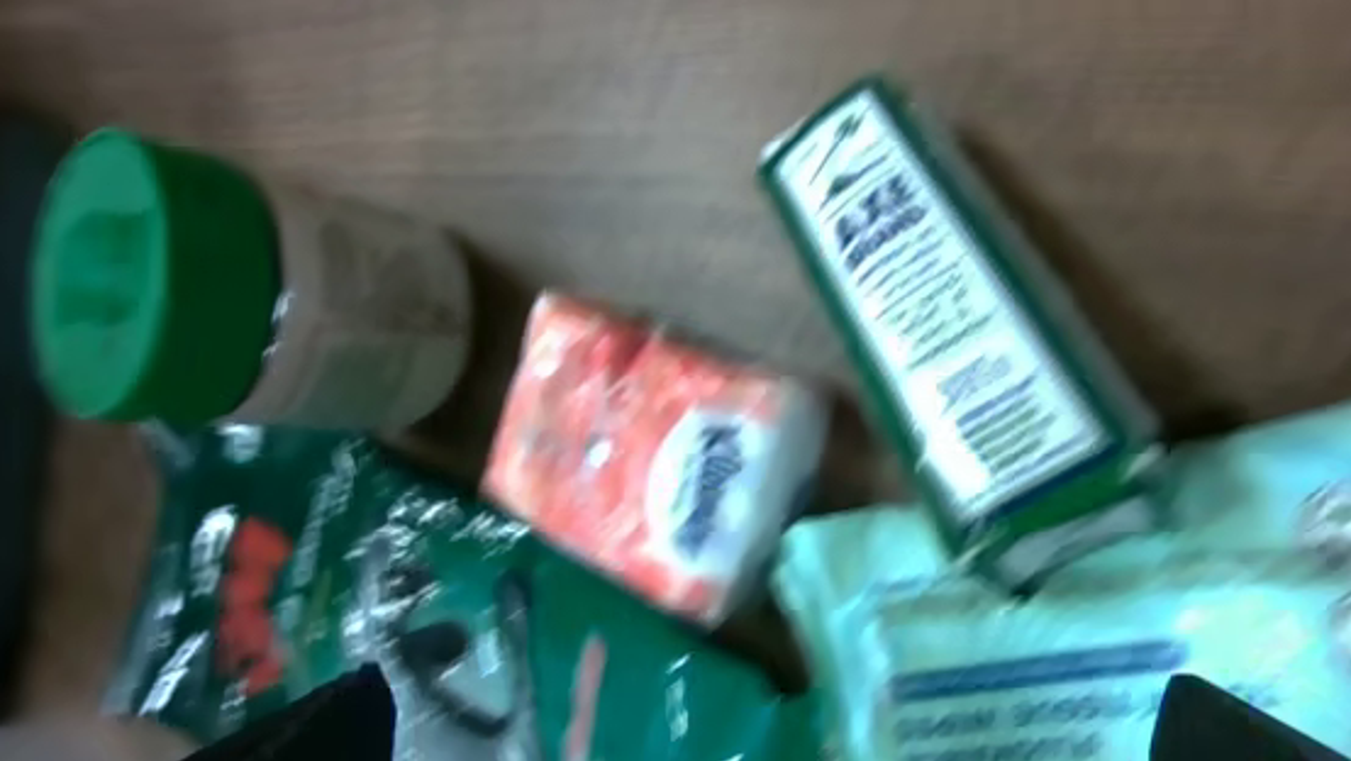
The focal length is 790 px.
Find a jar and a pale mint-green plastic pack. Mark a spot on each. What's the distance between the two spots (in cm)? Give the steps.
Jar: pixel (252, 301), depth ≈ 17.7 cm
Pale mint-green plastic pack: pixel (1347, 584), depth ≈ 11.3 cm
Offset in the image plane ≈ 20.6 cm
Depth offset = 17.7 - 11.3 = 6.4 cm
Distance = √(offset in the image plane² + depth offset²) = √(20.6² + 6.4²) = 21.6 cm
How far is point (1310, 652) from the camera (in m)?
0.114
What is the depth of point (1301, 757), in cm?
7.1
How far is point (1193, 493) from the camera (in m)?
0.126
